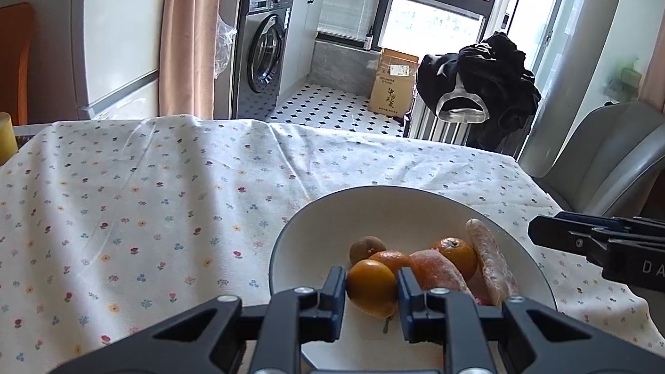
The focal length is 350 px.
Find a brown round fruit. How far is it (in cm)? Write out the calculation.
Position in the image: (359, 251)
Edge pixels: (349, 255), (381, 240)
Span in the image = √((381 − 349)² + (255 − 240)²) = 35 px
Actual span ≈ 2.7 cm
Distance from the camera = focal length × actual span / span in the image = 350 × 2.7 / 35 = 27.0 cm
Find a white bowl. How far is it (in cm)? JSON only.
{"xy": [409, 219], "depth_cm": 30.3}
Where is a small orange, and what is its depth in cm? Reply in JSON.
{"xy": [453, 248], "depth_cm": 25.8}
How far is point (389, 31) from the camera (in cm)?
262.5
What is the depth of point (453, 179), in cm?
43.3
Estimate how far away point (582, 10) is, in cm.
96.1
